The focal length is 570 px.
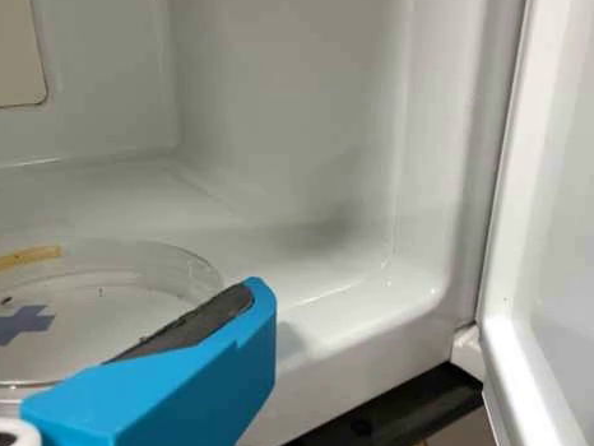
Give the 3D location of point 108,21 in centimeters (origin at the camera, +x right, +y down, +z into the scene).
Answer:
(-10.4, -11.2, 32.9)

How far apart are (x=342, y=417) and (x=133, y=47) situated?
0.243m

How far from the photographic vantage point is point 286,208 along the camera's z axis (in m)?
0.279

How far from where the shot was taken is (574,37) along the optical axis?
0.495ft

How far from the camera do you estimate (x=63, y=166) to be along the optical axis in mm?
337

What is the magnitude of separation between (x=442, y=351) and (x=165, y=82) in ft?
0.771

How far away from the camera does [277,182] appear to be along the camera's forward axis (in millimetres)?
287

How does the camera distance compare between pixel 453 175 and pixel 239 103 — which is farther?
pixel 239 103

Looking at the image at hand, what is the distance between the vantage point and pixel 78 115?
0.340 m

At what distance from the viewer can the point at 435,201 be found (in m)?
0.205

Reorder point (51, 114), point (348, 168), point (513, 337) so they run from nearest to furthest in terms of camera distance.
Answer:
point (513, 337) → point (348, 168) → point (51, 114)

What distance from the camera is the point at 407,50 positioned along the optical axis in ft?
0.667

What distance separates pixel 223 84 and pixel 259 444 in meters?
0.200

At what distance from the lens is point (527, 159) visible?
6.79 inches

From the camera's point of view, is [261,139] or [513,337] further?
[261,139]

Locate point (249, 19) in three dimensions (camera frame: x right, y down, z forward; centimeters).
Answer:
(-2.3, -9.8, 28.3)

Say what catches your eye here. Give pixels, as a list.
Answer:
- petri dish [103,298]

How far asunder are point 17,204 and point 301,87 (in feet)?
0.493
